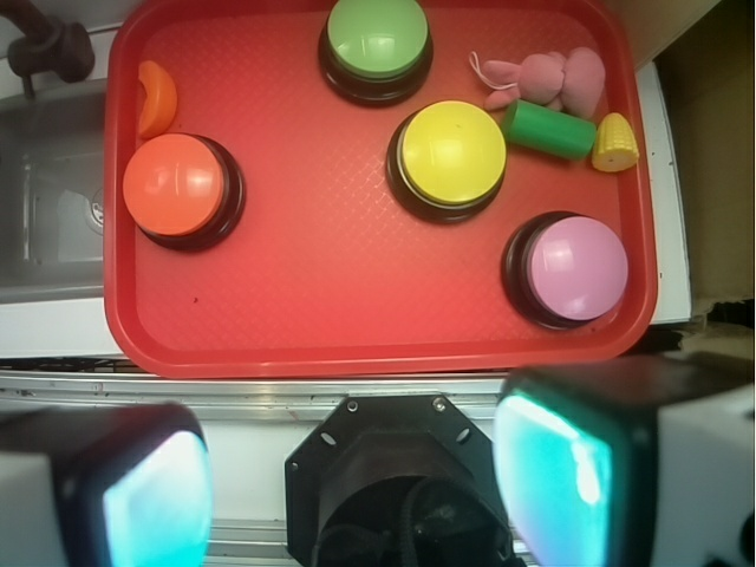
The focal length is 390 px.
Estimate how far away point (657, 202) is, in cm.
30.9
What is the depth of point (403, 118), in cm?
29.6
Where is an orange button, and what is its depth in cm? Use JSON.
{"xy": [178, 184], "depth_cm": 25.8}
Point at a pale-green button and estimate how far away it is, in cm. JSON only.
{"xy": [376, 39], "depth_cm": 26.4}
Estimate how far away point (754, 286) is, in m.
0.26
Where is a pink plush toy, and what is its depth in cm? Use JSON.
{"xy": [546, 79], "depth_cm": 27.0}
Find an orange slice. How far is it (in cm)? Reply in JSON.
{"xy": [157, 97], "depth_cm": 27.9}
